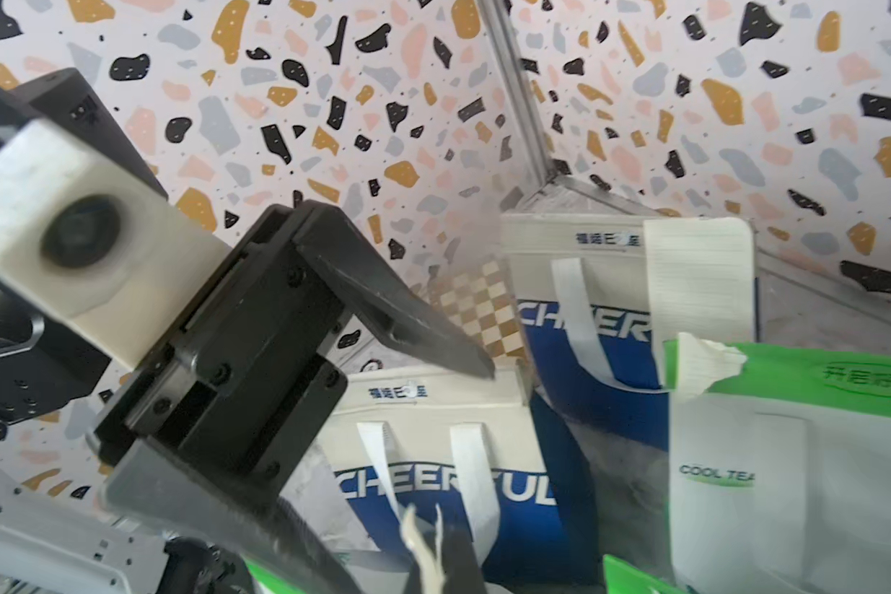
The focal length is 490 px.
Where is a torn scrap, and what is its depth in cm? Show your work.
Pixel: (699, 364)
Opposite edges: (676, 365), (741, 369)
Apparent span = sqrt((741 - 676)^2 + (369 - 365)^2) = 65 px
Physical span ≈ 3.5 cm
Distance = focal length * physical span / apparent span = 490 * 3.5 / 65 = 26.4 cm
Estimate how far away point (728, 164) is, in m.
0.603
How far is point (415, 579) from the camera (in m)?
0.079
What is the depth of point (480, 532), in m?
0.372
